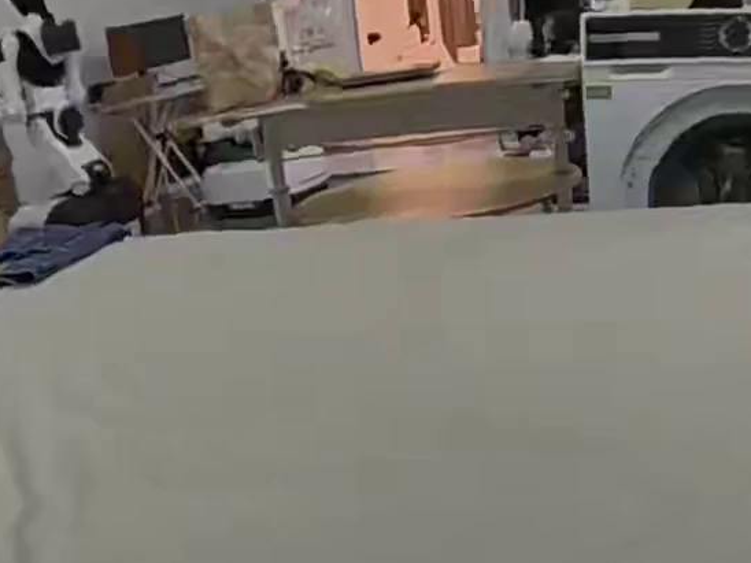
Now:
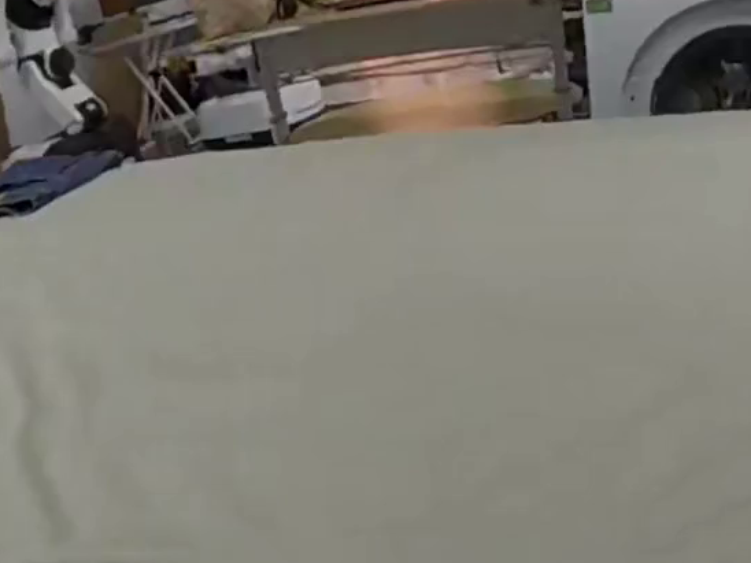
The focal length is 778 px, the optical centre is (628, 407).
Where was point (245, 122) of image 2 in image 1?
[250, 190]
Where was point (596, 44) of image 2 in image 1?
[596, 129]
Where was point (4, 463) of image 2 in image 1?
[1, 555]
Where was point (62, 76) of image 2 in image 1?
[70, 134]
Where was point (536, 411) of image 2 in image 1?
[526, 532]
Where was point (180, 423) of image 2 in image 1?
[175, 528]
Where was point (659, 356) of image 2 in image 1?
[650, 475]
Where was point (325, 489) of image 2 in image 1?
out of view
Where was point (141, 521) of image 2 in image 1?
out of view
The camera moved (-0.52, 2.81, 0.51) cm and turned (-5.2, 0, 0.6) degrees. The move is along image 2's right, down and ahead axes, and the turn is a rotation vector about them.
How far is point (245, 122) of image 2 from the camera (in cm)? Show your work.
In image 1: (250, 190)
Lens distortion: too large to triangulate
Estimated depth ≈ 345.7 cm
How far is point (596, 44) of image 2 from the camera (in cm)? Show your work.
In image 1: (596, 129)
Lens distortion: too large to triangulate
Estimated depth ≈ 136.3 cm
